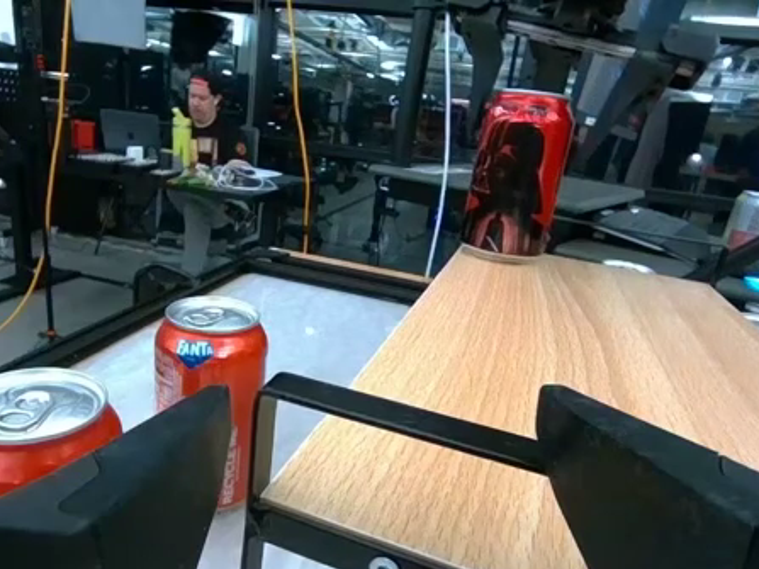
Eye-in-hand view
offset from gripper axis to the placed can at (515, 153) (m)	right 0.120, up 0.027
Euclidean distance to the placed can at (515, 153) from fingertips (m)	0.334
